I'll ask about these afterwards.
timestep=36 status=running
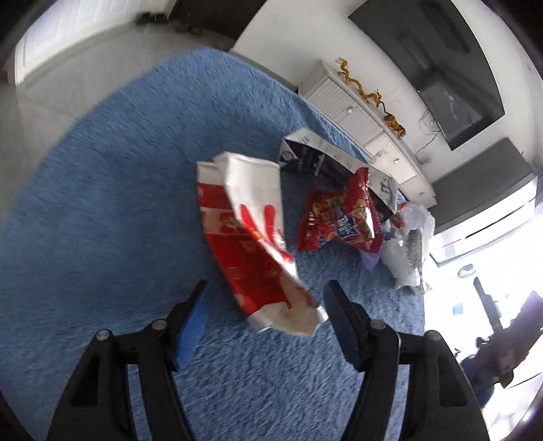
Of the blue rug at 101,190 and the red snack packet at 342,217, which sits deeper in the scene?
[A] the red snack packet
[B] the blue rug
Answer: A
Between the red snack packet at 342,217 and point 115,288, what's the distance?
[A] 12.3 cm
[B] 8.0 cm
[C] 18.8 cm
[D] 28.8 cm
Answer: C
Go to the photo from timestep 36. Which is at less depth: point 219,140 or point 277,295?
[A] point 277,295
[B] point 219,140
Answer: A
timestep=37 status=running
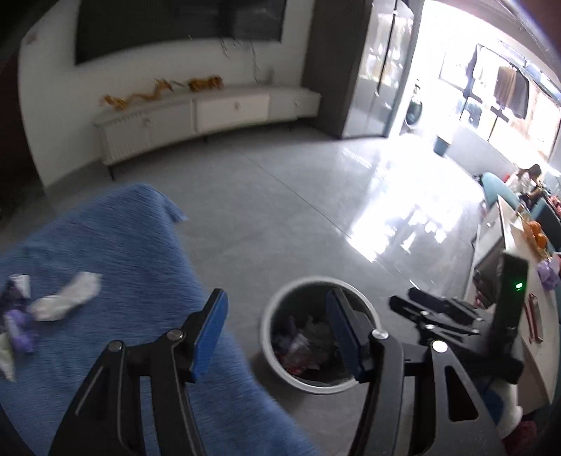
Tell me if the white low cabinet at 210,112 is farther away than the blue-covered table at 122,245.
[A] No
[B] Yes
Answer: B
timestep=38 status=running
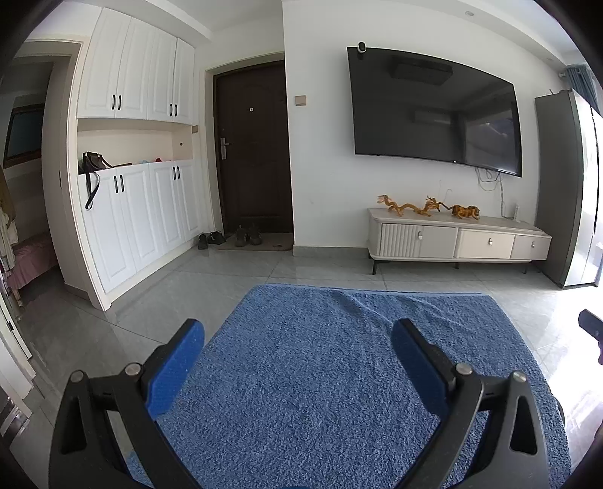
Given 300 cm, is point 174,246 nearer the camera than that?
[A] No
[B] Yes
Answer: B
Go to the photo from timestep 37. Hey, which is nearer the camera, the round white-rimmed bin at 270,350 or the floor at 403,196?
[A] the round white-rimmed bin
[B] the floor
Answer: A
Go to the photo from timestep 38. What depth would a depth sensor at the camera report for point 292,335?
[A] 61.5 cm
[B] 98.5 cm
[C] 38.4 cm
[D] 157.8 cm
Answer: C
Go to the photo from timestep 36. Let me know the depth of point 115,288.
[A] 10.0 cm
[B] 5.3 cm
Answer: A
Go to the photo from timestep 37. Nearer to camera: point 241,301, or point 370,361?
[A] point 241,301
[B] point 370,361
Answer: B
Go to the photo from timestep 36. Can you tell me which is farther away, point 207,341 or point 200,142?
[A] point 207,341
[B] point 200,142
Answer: B
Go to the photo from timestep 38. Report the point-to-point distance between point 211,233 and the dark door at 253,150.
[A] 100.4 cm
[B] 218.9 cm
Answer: A
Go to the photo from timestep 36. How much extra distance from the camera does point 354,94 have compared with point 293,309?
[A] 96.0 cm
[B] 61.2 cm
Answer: A
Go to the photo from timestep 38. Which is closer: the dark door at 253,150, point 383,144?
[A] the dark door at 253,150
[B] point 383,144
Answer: B
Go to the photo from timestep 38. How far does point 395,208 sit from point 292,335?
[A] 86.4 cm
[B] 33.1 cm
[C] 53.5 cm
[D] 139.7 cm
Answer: D
